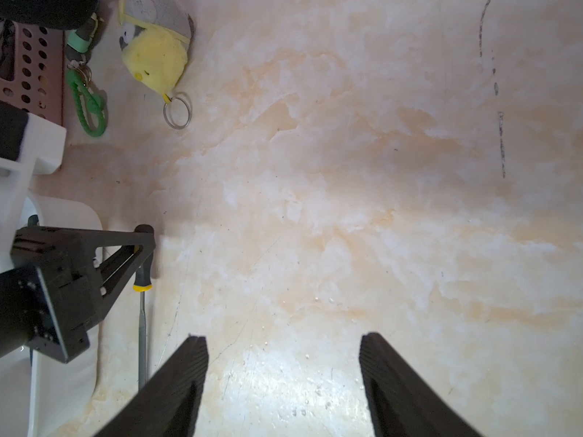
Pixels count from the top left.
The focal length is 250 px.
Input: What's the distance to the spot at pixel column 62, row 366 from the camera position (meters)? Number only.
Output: 0.226
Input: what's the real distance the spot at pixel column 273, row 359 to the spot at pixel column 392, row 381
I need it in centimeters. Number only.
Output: 16.5
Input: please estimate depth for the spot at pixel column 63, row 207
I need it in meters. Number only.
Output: 0.237
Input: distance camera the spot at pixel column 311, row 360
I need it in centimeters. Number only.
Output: 20.5
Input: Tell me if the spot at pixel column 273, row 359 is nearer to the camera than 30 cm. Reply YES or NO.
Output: YES
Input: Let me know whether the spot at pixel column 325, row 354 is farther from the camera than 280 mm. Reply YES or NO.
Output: NO
